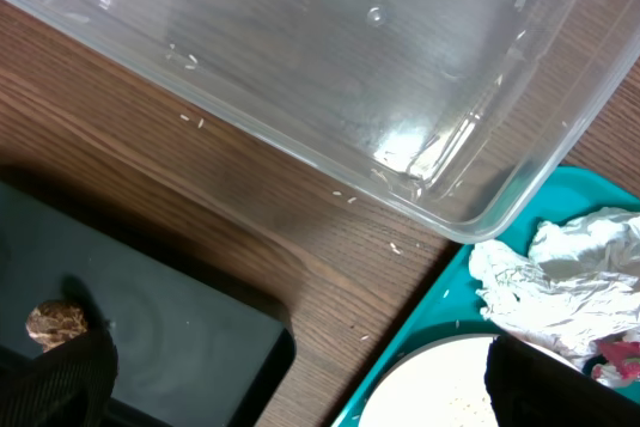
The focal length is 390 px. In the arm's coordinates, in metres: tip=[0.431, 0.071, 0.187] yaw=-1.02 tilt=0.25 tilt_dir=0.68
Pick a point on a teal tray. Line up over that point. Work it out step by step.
Teal tray: at (577, 193)
Spot straight below the gripper: (308, 203)
Offset right in the picture: about 0.184 m
Offset up in the picture: about 0.014 m
Picture right, in the arm's axes = (cos(yaw), sin(yaw)) = (cos(-1.02), sin(-1.02)) = (0.523, -0.852)
Picture up, in the arm's axes = (-sin(yaw), cos(yaw)) = (0.852, 0.523)
Move = offset right * picture right + offset up * picture up = 0.184 * (0.523, -0.852) + 0.014 * (0.852, 0.523) = (0.108, -0.149) m
Target = tip + move = (0.431, 0.071) + (0.108, -0.149) = (0.539, -0.078) m
Distance to move = sqrt(0.108^2 + (-0.149)^2) = 0.184 m
Lined up to begin with (within 0.02 m)? 0.184 >= 0.02, so no
